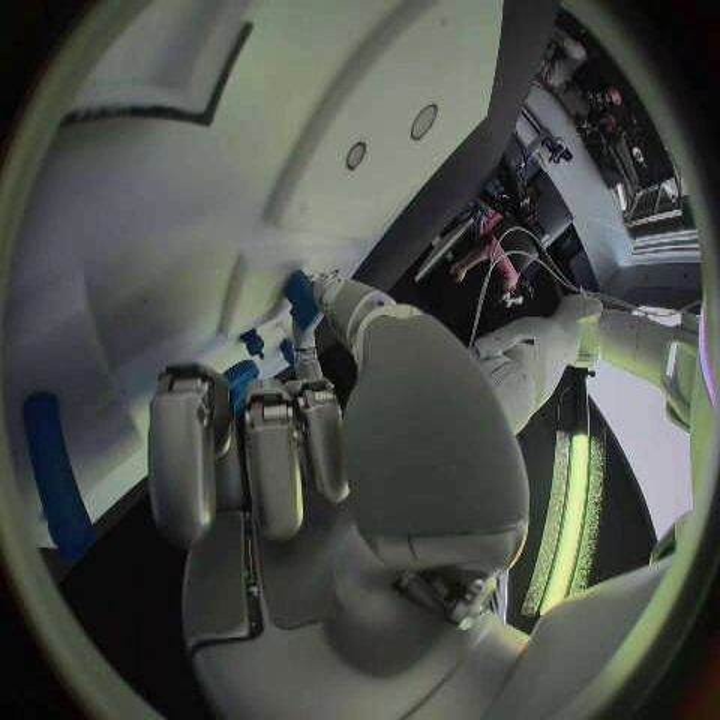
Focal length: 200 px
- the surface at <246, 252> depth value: 84 millimetres.
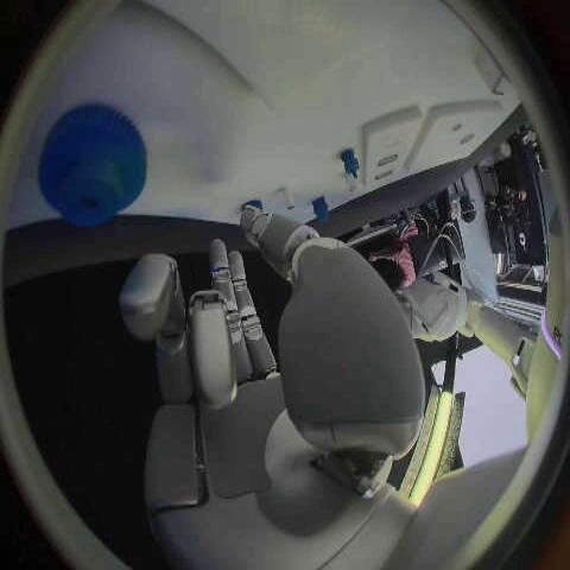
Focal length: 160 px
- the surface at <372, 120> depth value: 85 millimetres.
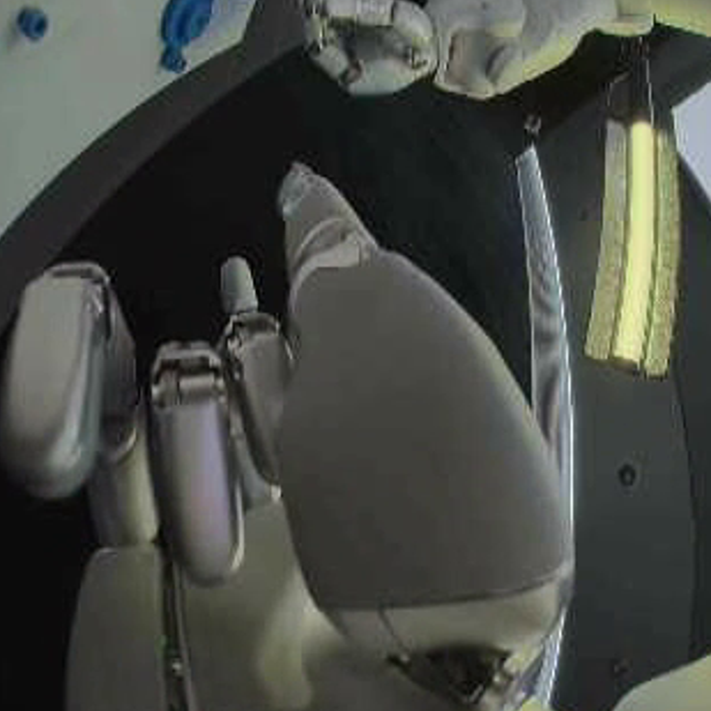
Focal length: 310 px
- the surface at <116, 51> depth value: 145 millimetres.
